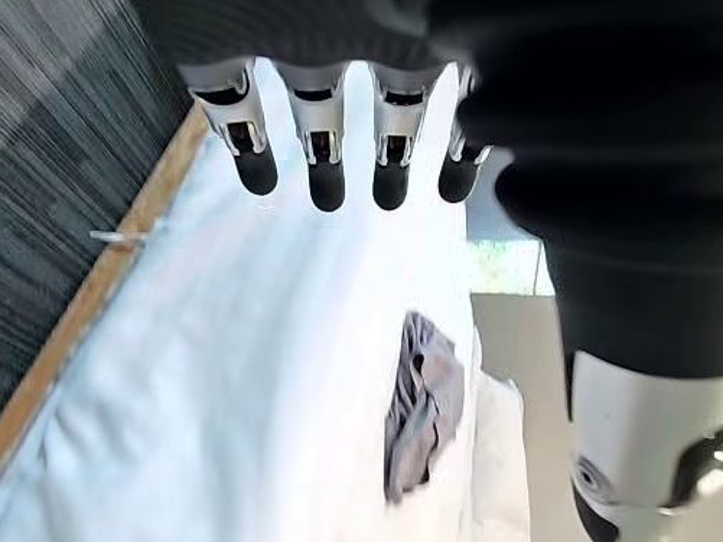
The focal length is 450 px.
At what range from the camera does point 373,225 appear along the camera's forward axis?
1.528 feet

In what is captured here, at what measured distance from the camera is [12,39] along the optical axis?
71.3 centimetres

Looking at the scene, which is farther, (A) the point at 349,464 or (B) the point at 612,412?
(A) the point at 349,464

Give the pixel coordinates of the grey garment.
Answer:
(423, 404)

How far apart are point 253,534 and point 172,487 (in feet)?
0.219

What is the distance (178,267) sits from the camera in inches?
16.92

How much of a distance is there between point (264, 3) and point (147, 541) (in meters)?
0.341

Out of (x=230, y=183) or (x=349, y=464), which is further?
(x=230, y=183)

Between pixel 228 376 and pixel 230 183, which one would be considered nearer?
pixel 228 376

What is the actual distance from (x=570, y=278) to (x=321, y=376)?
32.2cm

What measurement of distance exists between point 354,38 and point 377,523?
0.481 metres

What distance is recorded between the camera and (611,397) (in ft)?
0.250

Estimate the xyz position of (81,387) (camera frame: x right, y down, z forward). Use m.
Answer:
(-0.224, 0.094, 0.373)

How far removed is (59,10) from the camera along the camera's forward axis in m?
0.781

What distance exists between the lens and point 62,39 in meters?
0.784

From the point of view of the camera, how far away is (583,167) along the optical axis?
5.9 centimetres

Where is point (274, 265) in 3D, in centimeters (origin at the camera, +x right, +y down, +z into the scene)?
(-7.9, -0.4, 42.1)

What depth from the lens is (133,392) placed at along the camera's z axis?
36.3cm
